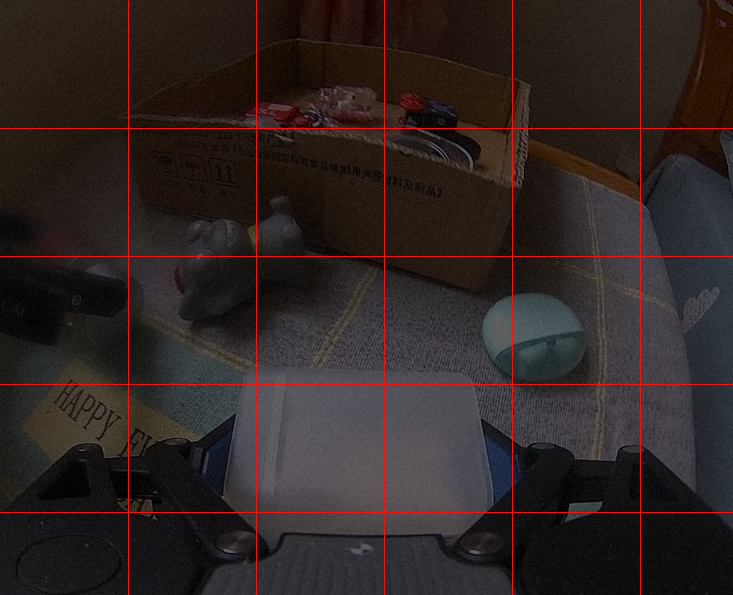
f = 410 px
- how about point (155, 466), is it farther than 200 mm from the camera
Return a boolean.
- false
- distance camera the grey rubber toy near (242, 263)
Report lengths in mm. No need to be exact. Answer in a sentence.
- Its depth is about 199 mm.
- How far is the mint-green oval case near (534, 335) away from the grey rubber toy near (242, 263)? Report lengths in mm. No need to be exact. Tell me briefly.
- approx 150 mm
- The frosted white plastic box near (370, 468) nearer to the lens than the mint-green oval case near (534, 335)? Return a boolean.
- true
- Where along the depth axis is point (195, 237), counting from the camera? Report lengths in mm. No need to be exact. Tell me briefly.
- Approximately 205 mm.
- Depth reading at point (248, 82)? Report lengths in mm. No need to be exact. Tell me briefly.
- About 345 mm from the camera.
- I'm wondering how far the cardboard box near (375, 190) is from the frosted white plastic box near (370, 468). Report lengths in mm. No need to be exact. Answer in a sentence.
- That's roughly 147 mm.
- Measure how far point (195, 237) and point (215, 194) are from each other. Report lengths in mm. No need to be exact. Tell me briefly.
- Around 54 mm, point to point.
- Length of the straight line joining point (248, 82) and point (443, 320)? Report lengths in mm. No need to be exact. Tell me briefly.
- 293 mm or so.
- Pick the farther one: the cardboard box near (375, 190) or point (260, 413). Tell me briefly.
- the cardboard box near (375, 190)
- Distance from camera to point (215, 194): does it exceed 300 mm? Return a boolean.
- false
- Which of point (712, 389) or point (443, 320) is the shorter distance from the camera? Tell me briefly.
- Should be point (443, 320).
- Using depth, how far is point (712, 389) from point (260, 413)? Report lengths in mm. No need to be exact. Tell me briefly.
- Close to 717 mm.
